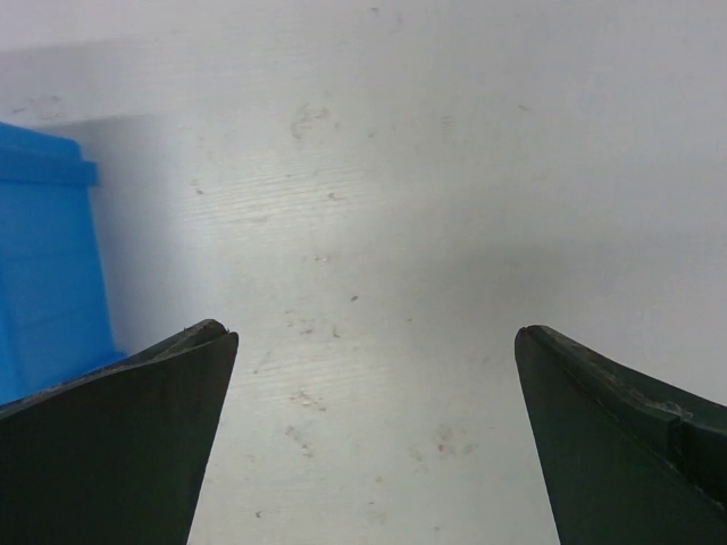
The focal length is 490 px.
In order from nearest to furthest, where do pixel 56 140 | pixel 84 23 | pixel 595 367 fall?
pixel 595 367, pixel 56 140, pixel 84 23

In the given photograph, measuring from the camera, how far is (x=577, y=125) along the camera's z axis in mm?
336

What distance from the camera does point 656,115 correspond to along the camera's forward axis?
0.333m

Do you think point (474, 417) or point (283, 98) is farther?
point (474, 417)

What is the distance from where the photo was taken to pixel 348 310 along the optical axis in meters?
0.358

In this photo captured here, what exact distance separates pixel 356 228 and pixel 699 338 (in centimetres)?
26.5

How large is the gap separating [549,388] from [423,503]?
29.4 cm

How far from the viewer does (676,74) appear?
0.329 metres

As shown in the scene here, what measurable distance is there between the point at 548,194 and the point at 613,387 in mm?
276

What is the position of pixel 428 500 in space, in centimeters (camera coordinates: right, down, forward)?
(5.0, 17.4, 37.4)

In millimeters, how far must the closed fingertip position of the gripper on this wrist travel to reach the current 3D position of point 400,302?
208

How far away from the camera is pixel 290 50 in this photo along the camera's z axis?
33.6 cm

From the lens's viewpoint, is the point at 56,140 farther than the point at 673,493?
Yes

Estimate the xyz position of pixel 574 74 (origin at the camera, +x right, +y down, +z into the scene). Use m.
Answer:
(0.145, -0.136, 0.331)

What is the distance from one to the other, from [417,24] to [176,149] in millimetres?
187

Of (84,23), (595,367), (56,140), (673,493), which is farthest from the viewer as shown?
(84,23)

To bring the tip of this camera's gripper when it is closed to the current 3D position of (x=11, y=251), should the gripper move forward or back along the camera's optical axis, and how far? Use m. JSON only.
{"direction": "forward", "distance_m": 0.117}

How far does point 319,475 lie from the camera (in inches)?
14.74

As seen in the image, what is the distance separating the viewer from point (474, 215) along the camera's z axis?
0.346 m

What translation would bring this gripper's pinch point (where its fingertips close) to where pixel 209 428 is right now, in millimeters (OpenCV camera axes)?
(-44, 24, -16)

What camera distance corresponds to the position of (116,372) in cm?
9.9

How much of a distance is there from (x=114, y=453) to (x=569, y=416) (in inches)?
3.60

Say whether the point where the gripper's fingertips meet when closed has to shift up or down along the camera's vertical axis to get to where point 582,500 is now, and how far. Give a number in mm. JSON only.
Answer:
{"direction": "down", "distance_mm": 30}

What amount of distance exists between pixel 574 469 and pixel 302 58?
1.022 feet

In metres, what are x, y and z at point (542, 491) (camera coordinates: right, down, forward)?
(0.137, 0.167, 0.370)

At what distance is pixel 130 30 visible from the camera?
1.111 ft
